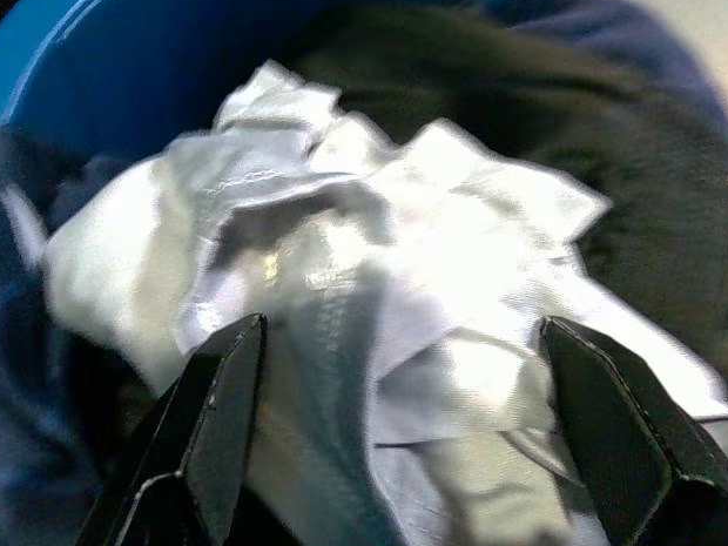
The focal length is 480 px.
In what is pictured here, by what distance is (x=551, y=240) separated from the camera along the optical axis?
0.118 m

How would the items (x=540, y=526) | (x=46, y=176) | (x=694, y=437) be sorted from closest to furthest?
1. (x=694, y=437)
2. (x=540, y=526)
3. (x=46, y=176)

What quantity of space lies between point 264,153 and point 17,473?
0.090m

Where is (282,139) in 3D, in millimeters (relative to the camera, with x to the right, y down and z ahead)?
(-27, -45, 159)

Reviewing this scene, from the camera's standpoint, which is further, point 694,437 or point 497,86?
point 497,86

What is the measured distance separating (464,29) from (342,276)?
0.131 metres

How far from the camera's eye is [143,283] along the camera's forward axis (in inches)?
4.33

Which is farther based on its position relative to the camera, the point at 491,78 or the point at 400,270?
the point at 491,78

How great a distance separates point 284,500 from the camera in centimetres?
9.5

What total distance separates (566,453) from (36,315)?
12.7cm

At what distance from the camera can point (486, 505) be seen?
0.303ft

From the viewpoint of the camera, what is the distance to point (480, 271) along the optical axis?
11.0 cm

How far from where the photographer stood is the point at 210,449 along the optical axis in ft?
0.242

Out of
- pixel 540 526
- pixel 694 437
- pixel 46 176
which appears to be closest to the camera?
pixel 694 437

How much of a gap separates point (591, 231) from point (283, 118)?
4.22 inches

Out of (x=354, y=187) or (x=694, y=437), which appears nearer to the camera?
(x=694, y=437)

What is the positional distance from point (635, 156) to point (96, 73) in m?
0.180

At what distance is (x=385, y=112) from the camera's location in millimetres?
178

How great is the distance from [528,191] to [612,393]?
6.1 centimetres

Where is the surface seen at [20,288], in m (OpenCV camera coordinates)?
(-0.084, 0.004, 0.117)

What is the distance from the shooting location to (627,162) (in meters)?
0.148

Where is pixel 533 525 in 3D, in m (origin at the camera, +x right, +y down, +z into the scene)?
(0.033, 0.049, 0.093)

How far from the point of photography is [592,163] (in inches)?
5.78
